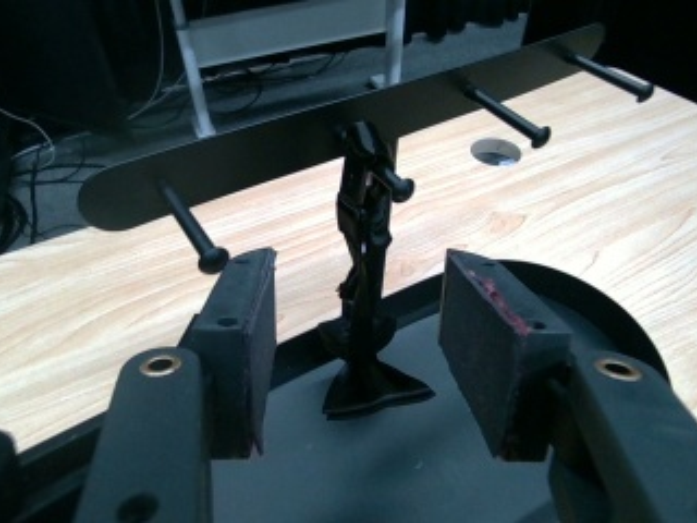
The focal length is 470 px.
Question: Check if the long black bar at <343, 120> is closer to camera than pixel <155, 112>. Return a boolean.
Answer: true

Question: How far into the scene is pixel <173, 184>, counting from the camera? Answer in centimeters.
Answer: about 14.8 centimeters

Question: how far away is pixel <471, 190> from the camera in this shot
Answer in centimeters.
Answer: about 44.6 centimeters

